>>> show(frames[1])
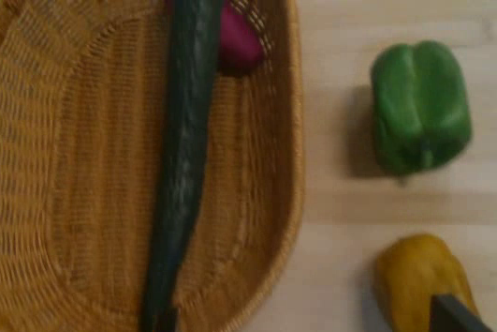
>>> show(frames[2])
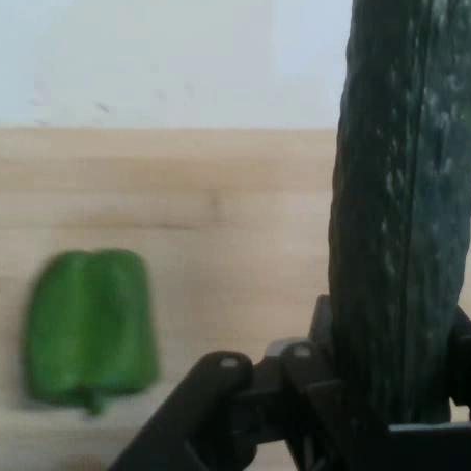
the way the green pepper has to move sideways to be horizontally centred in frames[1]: left.
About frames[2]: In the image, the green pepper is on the left.
